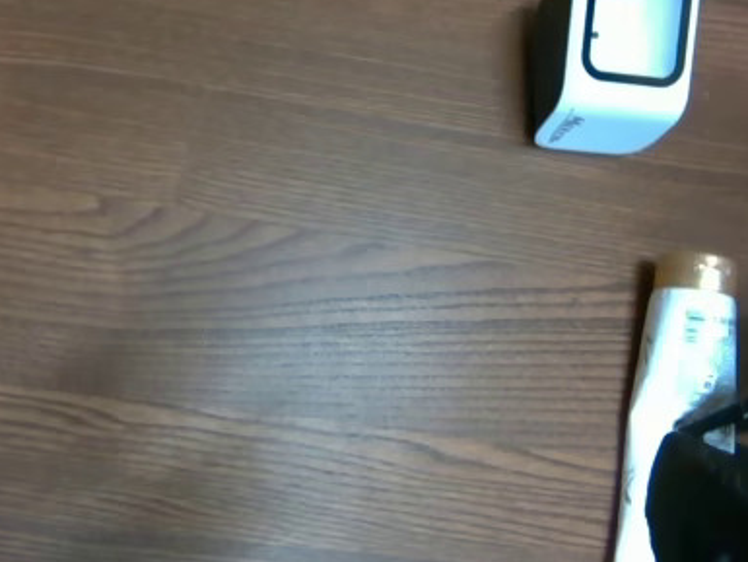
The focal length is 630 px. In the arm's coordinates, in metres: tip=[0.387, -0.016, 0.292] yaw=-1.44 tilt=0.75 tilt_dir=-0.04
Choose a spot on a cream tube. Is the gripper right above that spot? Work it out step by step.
Cream tube: pixel (686, 360)
Where the gripper would land: (225, 434)
Gap right in the picture ≈ 0.288 m
Gap up in the picture ≈ 0.047 m
Picture right, in the arm's axes = (cos(yaw), sin(yaw)) = (cos(-1.44), sin(-1.44)) = (0.130, -0.991)
Picture up, in the arm's axes = (-sin(yaw), cos(yaw)) = (0.991, 0.130)
Move = gap right × picture right + gap up × picture up = 0.288 × (0.130, -0.991) + 0.047 × (0.991, 0.130) = (0.084, -0.279) m
Target = tip + move = (0.387, -0.016) + (0.084, -0.279) = (0.471, -0.295) m
Length of the move = √(0.084² + (-0.279)²) = 0.291 m
Lined up (within 0.02 m)? 0.291 ≥ 0.02, so no
